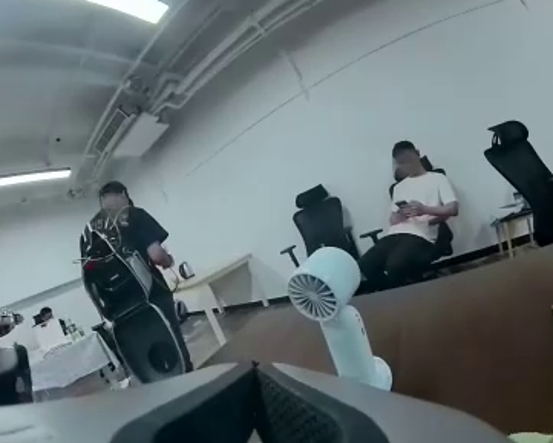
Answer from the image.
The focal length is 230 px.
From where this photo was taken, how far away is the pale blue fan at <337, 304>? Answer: About 205 millimeters.
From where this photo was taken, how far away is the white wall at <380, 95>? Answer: About 1991 millimeters.
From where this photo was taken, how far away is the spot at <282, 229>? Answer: About 2689 millimeters.
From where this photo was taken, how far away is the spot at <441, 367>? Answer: About 220 millimeters.
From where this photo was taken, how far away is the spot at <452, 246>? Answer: About 1894 millimeters.
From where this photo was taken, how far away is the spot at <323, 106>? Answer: About 2250 millimeters.
